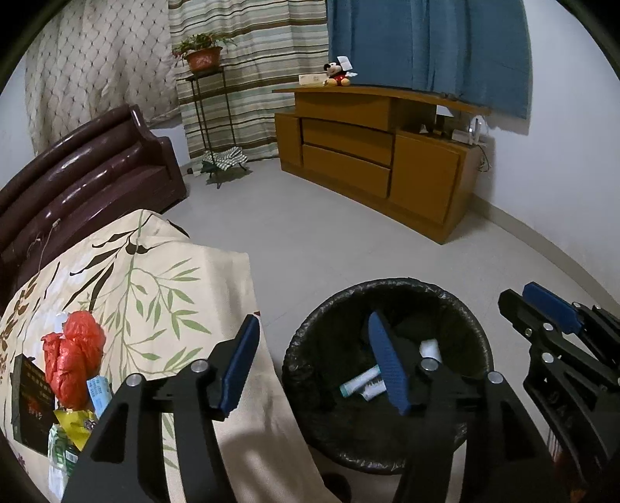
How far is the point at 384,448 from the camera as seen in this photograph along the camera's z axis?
18.9 centimetres

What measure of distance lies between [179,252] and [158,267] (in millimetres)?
28

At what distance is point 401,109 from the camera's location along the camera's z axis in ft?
2.813

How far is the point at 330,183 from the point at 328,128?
1.229 feet

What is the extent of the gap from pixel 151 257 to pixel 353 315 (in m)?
0.270

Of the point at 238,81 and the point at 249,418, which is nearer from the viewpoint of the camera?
the point at 249,418

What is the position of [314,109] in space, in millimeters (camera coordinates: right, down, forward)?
(2, -860, 1163)

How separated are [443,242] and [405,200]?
0.941 feet

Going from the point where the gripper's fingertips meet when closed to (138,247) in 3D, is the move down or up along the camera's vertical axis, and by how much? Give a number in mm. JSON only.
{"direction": "up", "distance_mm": 53}

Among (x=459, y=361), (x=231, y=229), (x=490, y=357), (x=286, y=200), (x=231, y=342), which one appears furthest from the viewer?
(x=286, y=200)

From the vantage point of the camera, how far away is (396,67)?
108.1cm

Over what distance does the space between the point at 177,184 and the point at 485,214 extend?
7.180 ft

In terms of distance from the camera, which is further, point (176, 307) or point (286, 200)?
point (286, 200)

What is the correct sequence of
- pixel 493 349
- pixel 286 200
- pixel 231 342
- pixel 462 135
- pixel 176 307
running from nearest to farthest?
pixel 231 342
pixel 176 307
pixel 493 349
pixel 462 135
pixel 286 200

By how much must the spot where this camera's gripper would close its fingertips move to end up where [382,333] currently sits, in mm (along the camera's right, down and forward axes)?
(31, -2, -30)

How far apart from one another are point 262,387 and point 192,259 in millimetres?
141

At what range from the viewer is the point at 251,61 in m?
1.397

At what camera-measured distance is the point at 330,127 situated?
3.892ft

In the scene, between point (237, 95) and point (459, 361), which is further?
point (237, 95)

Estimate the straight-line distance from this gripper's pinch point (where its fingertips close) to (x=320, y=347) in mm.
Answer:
187

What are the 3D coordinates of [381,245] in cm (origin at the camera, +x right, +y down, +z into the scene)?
(32.2, -7.1, 110.6)

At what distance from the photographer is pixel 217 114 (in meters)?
1.596

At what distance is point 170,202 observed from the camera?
1530 millimetres

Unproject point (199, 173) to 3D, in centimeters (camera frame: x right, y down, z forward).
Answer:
(-109.2, -82.4, 197.3)

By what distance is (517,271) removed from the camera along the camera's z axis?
2.948ft

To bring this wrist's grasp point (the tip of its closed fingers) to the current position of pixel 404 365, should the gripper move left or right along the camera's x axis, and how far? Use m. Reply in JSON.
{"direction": "right", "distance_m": 0.033}

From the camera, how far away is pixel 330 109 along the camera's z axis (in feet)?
3.545
